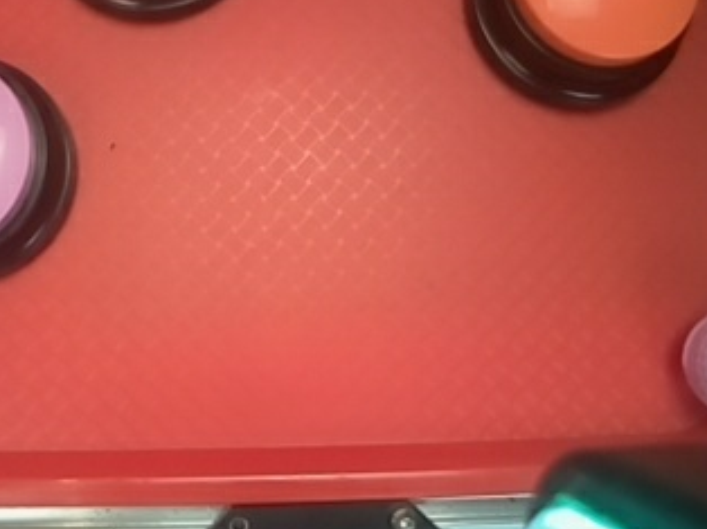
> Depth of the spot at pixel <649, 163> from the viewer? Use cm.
30.8 centimetres
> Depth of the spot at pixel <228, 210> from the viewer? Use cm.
28.3 centimetres
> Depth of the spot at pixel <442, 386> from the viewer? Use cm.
28.7 centimetres
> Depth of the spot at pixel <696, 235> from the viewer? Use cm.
30.8 centimetres
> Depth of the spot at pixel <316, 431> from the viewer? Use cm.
27.9 centimetres
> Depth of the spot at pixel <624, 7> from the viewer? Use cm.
27.6 centimetres
